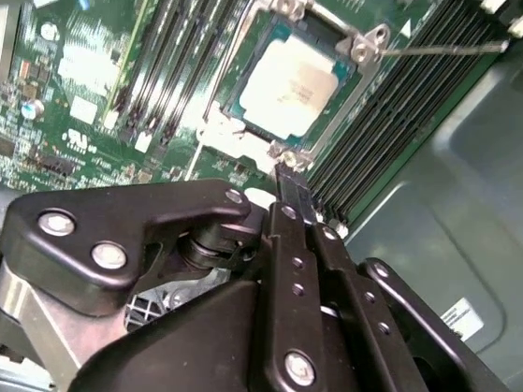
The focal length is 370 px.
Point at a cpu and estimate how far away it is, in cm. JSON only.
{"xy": [288, 79], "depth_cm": 19.6}
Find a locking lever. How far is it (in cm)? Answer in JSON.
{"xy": [443, 49], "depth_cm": 19.3}
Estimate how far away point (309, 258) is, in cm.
10.1
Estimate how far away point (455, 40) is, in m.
0.190
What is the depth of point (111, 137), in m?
0.221
